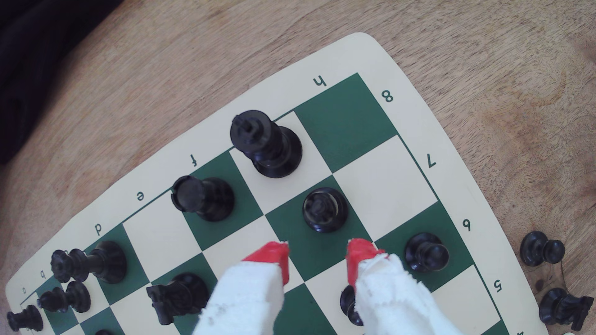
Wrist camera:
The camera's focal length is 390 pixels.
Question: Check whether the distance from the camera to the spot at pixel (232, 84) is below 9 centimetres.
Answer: No.

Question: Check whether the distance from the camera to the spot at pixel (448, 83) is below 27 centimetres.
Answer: Yes.

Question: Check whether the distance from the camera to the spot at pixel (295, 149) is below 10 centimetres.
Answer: No.

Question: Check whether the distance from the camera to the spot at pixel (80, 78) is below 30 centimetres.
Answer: Yes.

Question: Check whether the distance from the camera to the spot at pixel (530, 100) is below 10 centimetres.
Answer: No.

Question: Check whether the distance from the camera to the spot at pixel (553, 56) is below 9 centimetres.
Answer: No.

